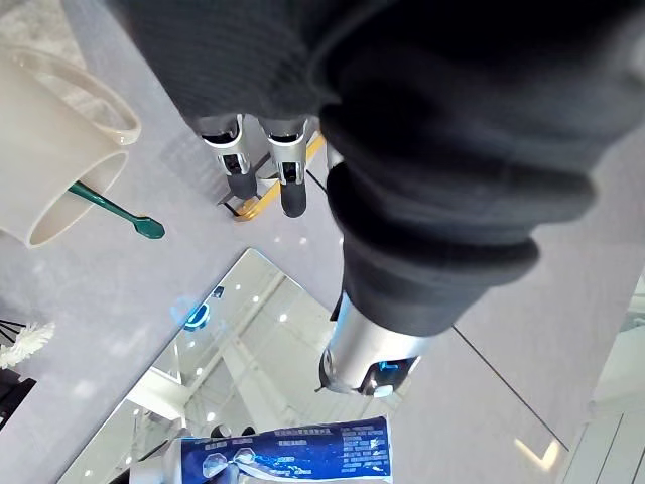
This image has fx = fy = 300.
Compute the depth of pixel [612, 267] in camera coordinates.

43.5 inches from the camera.

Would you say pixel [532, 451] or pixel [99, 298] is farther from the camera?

Pixel [532, 451] lies farther out.

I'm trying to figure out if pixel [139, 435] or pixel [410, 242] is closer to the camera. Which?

Pixel [410, 242] is closer to the camera.

